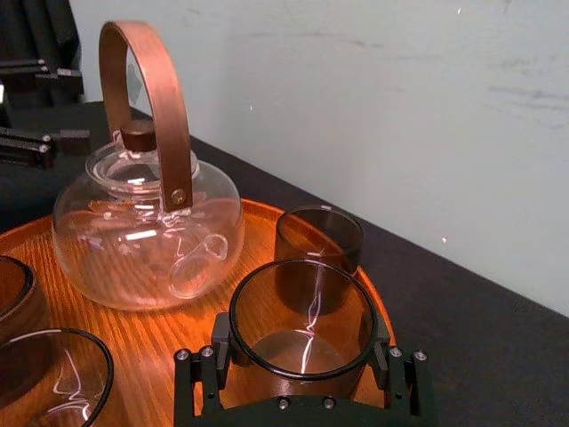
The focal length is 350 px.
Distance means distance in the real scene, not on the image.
straight-line distance point column 322, row 184 to point column 284, row 342 ... 11.1 inches.
nearest pick (point column 92, row 106, point column 284, row 342) ... Point column 284, row 342.
direct distance point column 68, row 299–point column 470, row 407 ... 11.4 inches.
